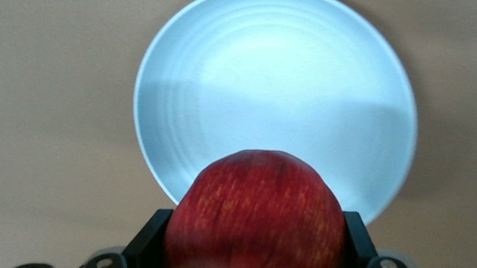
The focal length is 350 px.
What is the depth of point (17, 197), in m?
0.343
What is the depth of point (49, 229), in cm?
35.0
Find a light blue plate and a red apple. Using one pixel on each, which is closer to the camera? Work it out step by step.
Light blue plate: at (259, 81), depth: about 25.9 cm
Red apple: at (255, 223), depth: about 11.5 cm
Comparison: 11.5 < 25.9
Closer to the camera: red apple
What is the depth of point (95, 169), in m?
0.316
